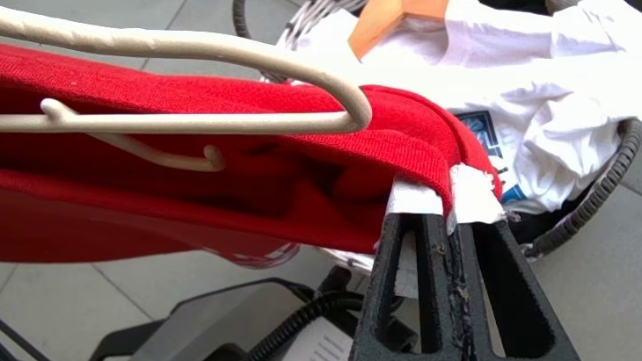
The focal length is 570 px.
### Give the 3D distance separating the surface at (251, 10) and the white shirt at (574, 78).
72.7 cm

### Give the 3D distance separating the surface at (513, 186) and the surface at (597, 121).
9.2 cm

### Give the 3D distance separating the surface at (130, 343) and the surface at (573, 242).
62.5 cm

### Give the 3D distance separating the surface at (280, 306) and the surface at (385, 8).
35.1 cm

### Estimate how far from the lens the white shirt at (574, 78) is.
47.7 cm

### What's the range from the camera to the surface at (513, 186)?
49.8 cm

